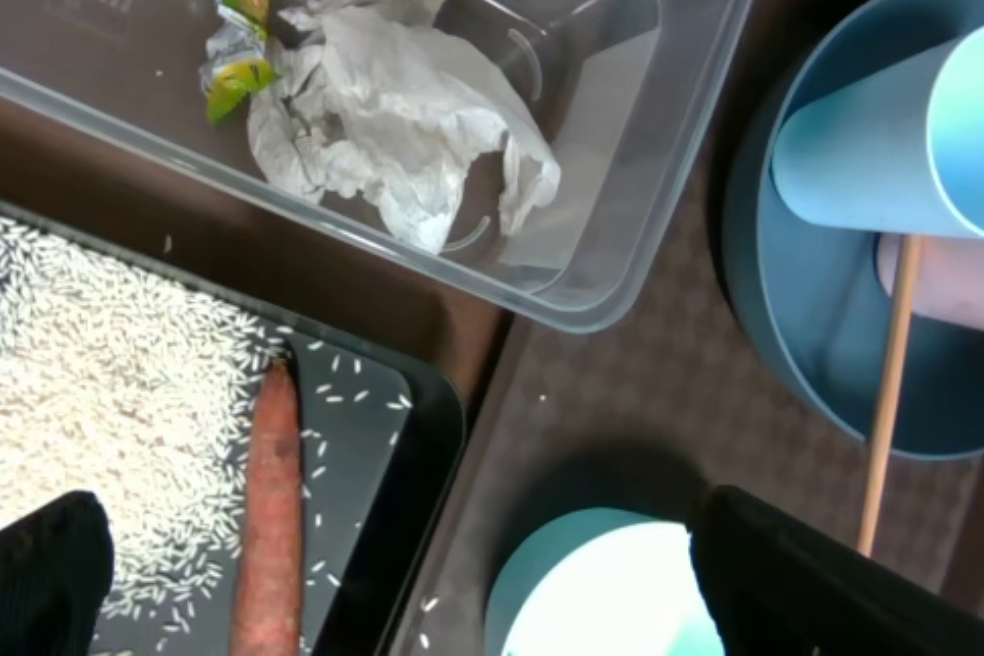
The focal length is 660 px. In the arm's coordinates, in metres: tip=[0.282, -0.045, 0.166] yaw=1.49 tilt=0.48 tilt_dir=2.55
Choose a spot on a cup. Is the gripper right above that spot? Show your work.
Cup: pixel (909, 155)
Where the gripper would land: (285, 357)
Offset right in the picture ≈ 0.208 m
Offset up in the picture ≈ 0.076 m
Picture right, in the arm's axes = (cos(yaw), sin(yaw)) = (cos(1.49), sin(1.49)) = (0.081, 0.997)
Picture up, in the arm's axes = (-sin(yaw), cos(yaw)) = (-0.997, 0.081)
Move = offset right · picture right + offset up · picture up = 0.208 · (0.081, 0.997) + 0.076 · (-0.997, 0.081) = (-0.059, 0.214) m
Target = tip + move = (0.282, -0.045) + (-0.059, 0.214) = (0.223, 0.169) m
Length of the move = √((-0.059)² + 0.214²) = 0.222 m
Lined up (within 0.02 m)? 0.222 ≥ 0.02, so no
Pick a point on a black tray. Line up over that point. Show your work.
Black tray: pixel (379, 502)
Where the gripper would land: (285, 357)
Offset right in the picture ≈ 0.038 m
Offset up in the picture ≈ -0.062 m
Picture right, in the arm's axes = (cos(yaw), sin(yaw)) = (cos(1.49), sin(1.49)) = (0.081, 0.997)
Picture up, in the arm's axes = (-sin(yaw), cos(yaw)) = (-0.997, 0.081)
Move = offset right · picture right + offset up · picture up = 0.038 · (0.081, 0.997) + (-0.062) · (-0.997, 0.081) = (0.065, 0.033) m
Target = tip + move = (0.282, -0.045) + (0.065, 0.033) = (0.347, -0.012) m
Length of the move = √(0.065² + 0.033²) = 0.073 m
Lined up before moving (within 0.02 m)? 0.073 ≥ 0.02, so no
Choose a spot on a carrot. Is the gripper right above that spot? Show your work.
Carrot: pixel (265, 614)
Where the gripper would land: (285, 357)
Offset right in the picture ≈ -0.010 m
Offset up in the picture ≈ -0.092 m
Picture right, in the arm's axes = (cos(yaw), sin(yaw)) = (cos(1.49), sin(1.49)) = (0.081, 0.997)
Picture up, in the arm's axes = (-sin(yaw), cos(yaw)) = (-0.997, 0.081)
Move = offset right · picture right + offset up · picture up = -0.010 · (0.081, 0.997) + (-0.092) · (-0.997, 0.081) = (0.091, -0.017) m
Target = tip + move = (0.282, -0.045) + (0.091, -0.017) = (0.373, -0.062) m
Length of the move = √(0.091² + (-0.017)²) = 0.093 m
Lined up (within 0.02 m)? 0.093 ≥ 0.02, so no
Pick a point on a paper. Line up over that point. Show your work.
Paper: pixel (379, 117)
Where the gripper would land: (285, 357)
Offset right in the picture ≈ 0.025 m
Offset up in the picture ≈ 0.085 m
Picture right, in the arm's axes = (cos(yaw), sin(yaw)) = (cos(1.49), sin(1.49)) = (0.081, 0.997)
Picture up, in the arm's axes = (-sin(yaw), cos(yaw)) = (-0.997, 0.081)
Move = offset right · picture right + offset up · picture up = 0.025 · (0.081, 0.997) + 0.085 · (-0.997, 0.081) = (-0.083, 0.032) m
Target = tip + move = (0.282, -0.045) + (-0.083, 0.032) = (0.199, -0.013) m
Length of the move = √((-0.083)² + 0.032²) = 0.089 m
Lined up before moving (within 0.02 m)? 0.089 ≥ 0.02, so no
